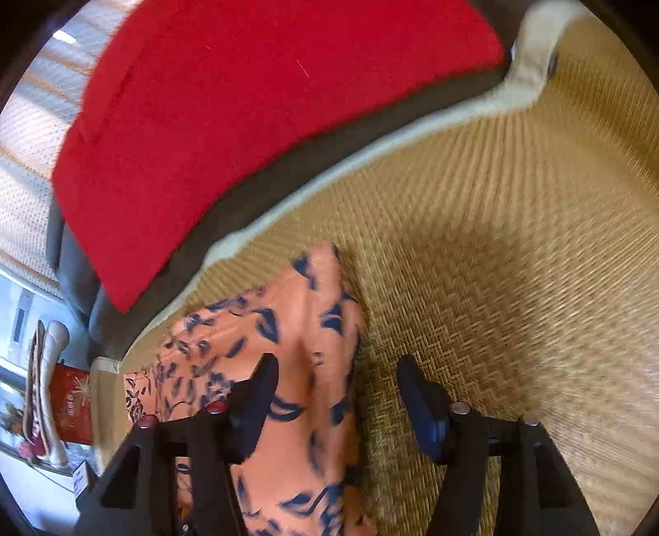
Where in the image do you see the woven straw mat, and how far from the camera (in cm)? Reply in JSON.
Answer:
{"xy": [515, 247], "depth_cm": 12.4}

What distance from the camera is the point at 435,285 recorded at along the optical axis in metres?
0.148

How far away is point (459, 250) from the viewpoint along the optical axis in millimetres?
147

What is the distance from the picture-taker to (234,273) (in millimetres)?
303

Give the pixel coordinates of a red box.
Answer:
(70, 404)

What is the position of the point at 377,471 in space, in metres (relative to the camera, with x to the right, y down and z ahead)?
(0.026, 0.108, 0.119)

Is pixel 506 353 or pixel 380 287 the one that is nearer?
pixel 506 353

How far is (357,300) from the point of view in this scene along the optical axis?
17.5 centimetres

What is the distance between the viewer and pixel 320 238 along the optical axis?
0.230 m

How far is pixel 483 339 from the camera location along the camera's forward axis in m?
0.118

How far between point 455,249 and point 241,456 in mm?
158

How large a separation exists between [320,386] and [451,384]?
72 mm

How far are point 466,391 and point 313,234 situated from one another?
18.7 cm

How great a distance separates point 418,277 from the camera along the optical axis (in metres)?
0.157

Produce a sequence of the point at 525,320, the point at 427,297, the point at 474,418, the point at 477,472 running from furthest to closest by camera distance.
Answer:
the point at 427,297
the point at 525,320
the point at 474,418
the point at 477,472

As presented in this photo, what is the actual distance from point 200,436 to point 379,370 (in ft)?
0.362

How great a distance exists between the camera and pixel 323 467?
0.106 meters

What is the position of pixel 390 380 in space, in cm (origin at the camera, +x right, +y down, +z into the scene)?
(3.3, 5.5, 14.0)
